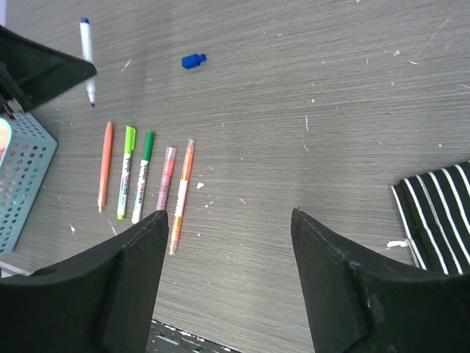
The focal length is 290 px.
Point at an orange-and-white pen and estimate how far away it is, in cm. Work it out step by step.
Pixel: (189, 150)
Endpoints: (171, 254), (191, 139)
Size in the image = sqrt((191 - 171)^2 + (254 - 139)^2) = 117 px
Physical size ≈ 15.6 cm
Distance from the camera = focal length * physical size / size in the image = 290 * 15.6 / 117 = 38.7 cm
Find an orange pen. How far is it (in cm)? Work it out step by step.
Pixel: (108, 135)
Endpoints: (100, 212), (110, 122)
Size in the image = sqrt((110 - 100)^2 + (212 - 122)^2) = 91 px
Physical size ≈ 14.4 cm
Distance from the camera = focal length * physical size / size in the image = 290 * 14.4 / 91 = 45.9 cm
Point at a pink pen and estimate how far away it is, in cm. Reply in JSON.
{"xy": [170, 154], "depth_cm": 39.1}
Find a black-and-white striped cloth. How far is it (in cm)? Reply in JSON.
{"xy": [433, 200], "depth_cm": 23.7}
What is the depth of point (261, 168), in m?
0.334
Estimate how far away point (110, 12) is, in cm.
48.1
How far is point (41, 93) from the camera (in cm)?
26.6
